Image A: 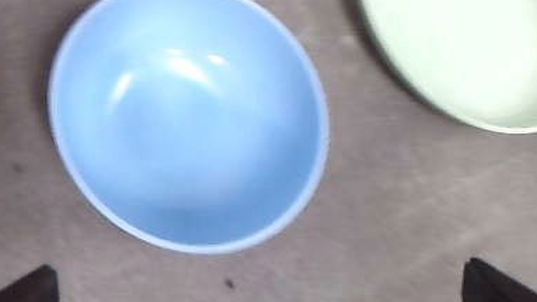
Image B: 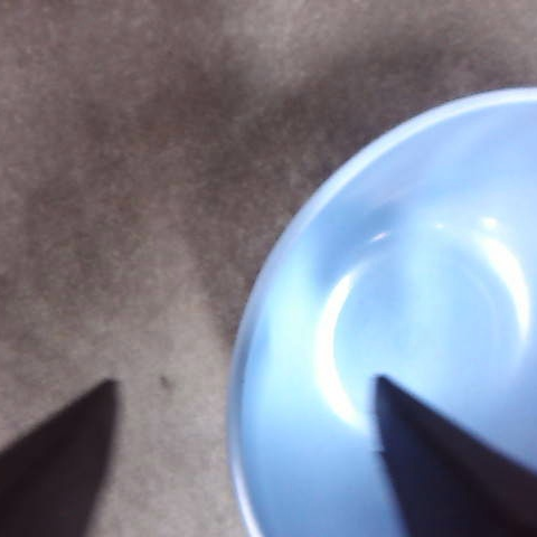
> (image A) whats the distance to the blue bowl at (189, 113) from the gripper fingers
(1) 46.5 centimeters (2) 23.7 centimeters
(2)
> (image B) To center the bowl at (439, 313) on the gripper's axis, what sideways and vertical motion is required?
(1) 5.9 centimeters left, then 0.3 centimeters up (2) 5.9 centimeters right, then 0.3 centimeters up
(2)
